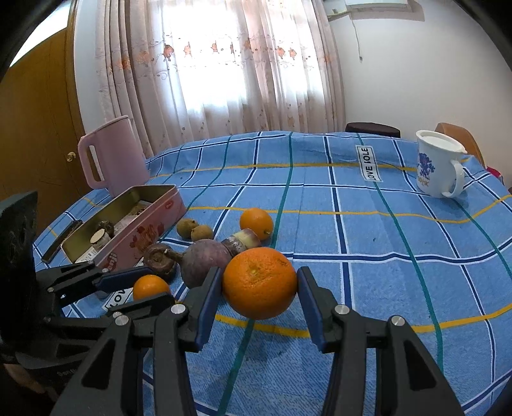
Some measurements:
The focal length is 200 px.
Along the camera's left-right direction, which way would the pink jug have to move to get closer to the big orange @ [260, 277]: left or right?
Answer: right
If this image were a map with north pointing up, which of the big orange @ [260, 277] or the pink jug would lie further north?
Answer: the pink jug
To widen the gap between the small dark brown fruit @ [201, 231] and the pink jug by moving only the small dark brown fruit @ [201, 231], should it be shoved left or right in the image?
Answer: right
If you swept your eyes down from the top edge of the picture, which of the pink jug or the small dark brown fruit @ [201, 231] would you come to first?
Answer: the pink jug
